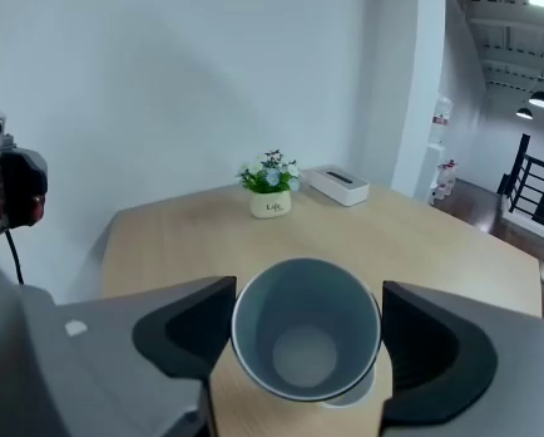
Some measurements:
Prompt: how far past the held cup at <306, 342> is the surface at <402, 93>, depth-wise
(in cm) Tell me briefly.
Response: The surface at <402, 93> is 60 cm farther back.

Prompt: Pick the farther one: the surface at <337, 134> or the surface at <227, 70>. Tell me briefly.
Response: I think the surface at <337, 134>.

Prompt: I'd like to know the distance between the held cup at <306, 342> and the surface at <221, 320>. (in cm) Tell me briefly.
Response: It comes to 5 cm.

